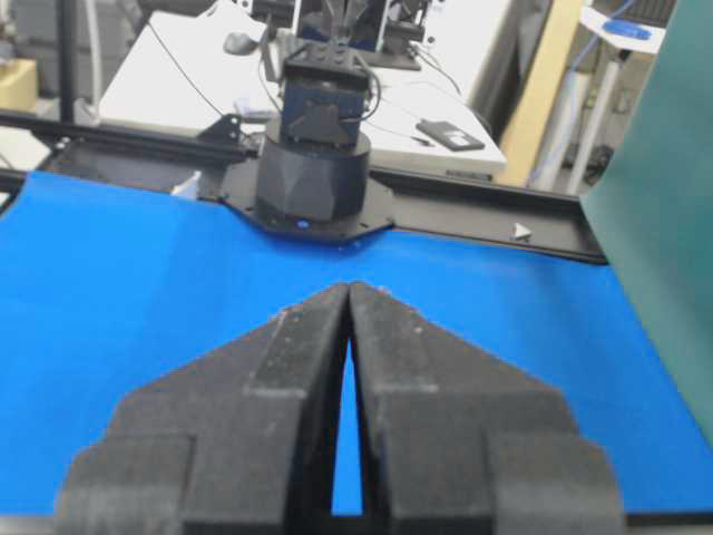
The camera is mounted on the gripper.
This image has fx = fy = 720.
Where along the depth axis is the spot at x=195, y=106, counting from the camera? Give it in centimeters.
109.0 centimeters
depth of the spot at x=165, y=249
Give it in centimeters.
72.1 centimeters
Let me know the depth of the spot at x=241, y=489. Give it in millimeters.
72 millimeters
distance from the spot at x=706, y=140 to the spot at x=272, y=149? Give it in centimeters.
42.3 centimeters
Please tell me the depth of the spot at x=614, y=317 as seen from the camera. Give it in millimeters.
757 millimeters
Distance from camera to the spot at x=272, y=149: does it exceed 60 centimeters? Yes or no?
yes
